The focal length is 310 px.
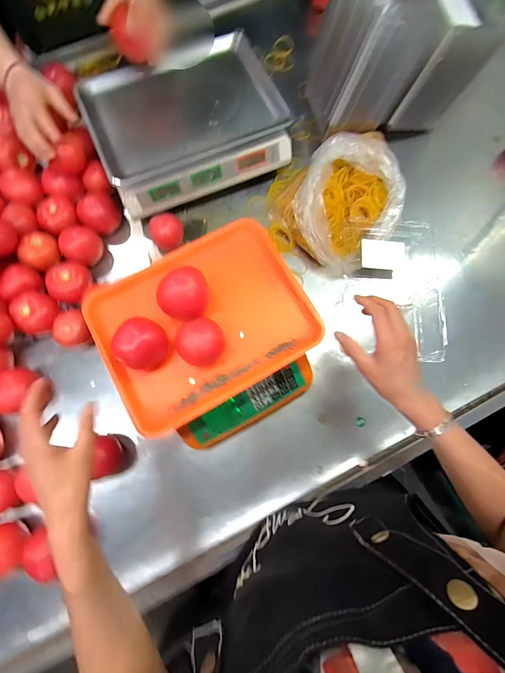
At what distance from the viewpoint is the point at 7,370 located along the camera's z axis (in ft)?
1.752

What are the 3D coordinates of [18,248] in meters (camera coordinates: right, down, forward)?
(-0.412, -0.155, 0.549)

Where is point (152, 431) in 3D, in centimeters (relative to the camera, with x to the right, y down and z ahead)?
(-13.2, 12.6, 41.2)

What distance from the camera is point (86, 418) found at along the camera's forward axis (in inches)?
13.84

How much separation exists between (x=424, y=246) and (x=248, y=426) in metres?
0.474

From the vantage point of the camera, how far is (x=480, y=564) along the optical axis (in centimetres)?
21.5

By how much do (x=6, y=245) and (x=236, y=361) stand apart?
442mm

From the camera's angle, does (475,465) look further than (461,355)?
No

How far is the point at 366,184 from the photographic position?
61.3 cm

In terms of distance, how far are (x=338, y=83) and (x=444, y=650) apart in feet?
2.443

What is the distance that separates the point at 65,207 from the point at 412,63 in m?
0.666

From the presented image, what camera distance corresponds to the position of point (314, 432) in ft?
1.758

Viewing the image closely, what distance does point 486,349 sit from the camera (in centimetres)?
58.5

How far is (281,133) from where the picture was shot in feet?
1.913

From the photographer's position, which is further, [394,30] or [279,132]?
[279,132]

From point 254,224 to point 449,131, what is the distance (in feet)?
2.004

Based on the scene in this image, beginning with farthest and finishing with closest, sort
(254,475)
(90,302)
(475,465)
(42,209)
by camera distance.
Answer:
(42,209) > (254,475) > (90,302) > (475,465)

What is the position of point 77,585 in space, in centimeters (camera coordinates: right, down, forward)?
(-17.3, 24.6, 30.7)

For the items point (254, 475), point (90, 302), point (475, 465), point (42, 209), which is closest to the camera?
point (475, 465)

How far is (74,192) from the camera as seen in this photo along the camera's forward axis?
597 mm

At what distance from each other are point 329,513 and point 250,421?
0.194 m

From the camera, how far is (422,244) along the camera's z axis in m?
0.605

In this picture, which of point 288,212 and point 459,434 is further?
point 288,212
